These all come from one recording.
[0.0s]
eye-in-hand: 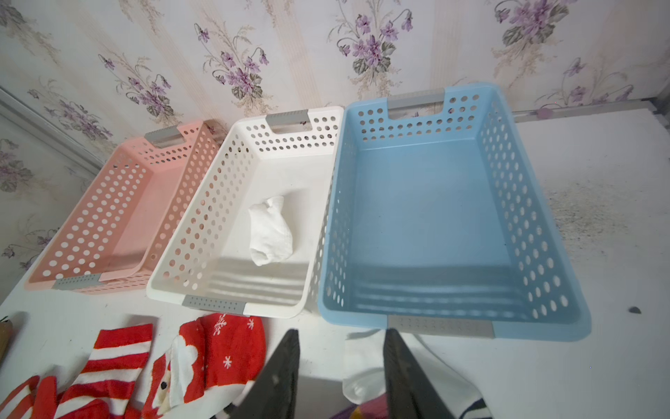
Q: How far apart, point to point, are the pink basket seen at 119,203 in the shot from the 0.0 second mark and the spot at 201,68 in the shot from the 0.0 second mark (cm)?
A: 30.2 centimetres.
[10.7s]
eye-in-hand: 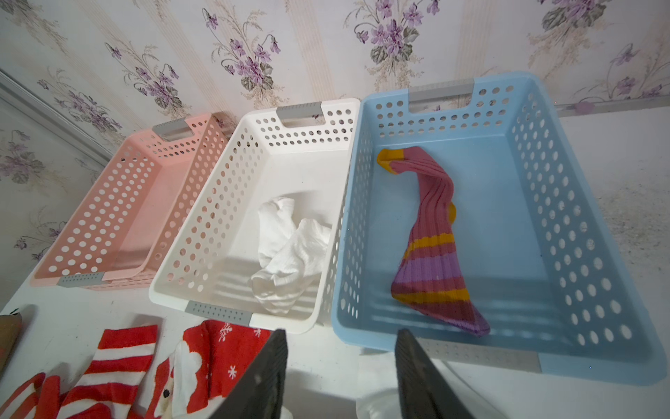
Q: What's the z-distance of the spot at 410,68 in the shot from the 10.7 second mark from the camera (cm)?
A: 36.9 centimetres.
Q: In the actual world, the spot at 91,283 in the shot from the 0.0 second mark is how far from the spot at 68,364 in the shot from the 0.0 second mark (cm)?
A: 14.7 centimetres.
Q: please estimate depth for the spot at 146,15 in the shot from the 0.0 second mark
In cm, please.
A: 36.4 centimetres.
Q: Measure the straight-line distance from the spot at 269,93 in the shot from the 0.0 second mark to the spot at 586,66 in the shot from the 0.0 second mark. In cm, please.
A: 50.5 centimetres.
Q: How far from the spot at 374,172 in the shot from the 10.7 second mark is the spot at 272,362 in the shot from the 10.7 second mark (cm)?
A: 31.7 centimetres.
